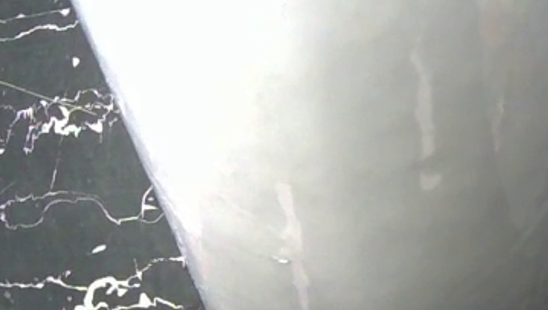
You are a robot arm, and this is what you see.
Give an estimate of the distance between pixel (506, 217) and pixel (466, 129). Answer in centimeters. 1.5 centimeters
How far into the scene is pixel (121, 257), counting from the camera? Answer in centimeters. 38.4 centimeters
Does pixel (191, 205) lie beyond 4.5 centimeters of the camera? yes
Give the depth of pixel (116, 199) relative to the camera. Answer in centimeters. 38.3 centimeters
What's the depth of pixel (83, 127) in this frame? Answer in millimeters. 391 millimeters
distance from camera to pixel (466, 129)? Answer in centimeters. 6.4 centimeters
